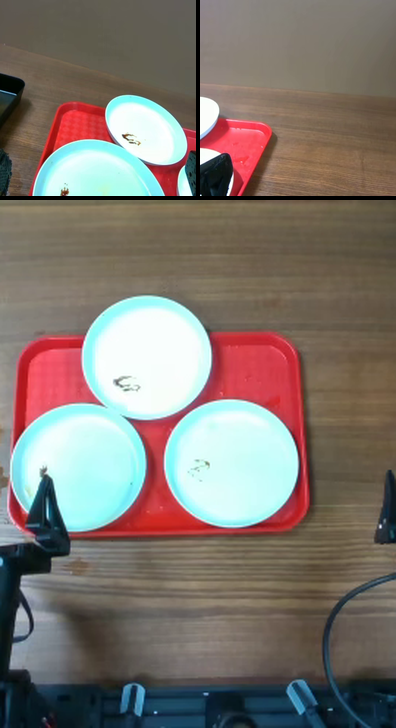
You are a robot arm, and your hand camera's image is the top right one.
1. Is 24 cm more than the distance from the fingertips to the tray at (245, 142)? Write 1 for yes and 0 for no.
0
